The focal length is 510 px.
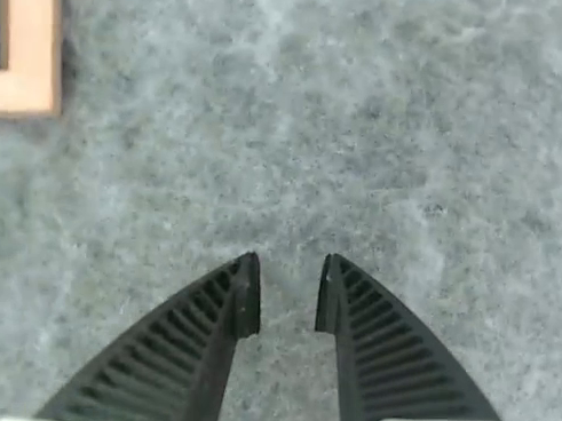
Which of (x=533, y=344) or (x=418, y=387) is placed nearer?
(x=418, y=387)

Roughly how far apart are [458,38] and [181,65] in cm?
8.6

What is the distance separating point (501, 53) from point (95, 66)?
0.405ft

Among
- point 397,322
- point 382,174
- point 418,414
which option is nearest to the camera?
point 418,414

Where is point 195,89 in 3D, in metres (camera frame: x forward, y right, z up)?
(0.141, -0.024, 0.033)

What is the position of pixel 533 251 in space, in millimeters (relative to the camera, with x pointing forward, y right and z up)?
(165, 81, -13)

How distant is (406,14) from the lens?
0.509ft

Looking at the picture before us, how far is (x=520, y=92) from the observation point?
164 millimetres

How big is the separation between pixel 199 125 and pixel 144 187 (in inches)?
0.88

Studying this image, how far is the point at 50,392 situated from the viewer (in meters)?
0.133

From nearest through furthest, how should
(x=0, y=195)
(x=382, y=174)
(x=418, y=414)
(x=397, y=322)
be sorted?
1. (x=418, y=414)
2. (x=397, y=322)
3. (x=0, y=195)
4. (x=382, y=174)

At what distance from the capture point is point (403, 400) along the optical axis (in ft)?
0.281

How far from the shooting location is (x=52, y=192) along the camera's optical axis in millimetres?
133

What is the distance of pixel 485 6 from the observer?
6.35 inches

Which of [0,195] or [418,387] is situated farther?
[0,195]

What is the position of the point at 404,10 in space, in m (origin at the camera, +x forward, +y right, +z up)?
(0.155, 0.038, 0.061)

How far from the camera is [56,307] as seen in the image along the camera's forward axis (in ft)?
0.438

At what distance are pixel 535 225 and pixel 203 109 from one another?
0.111m

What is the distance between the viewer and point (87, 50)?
0.136m

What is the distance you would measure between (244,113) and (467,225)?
77mm

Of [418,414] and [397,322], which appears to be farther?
[397,322]

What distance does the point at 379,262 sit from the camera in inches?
6.00

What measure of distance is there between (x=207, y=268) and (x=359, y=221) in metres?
0.046
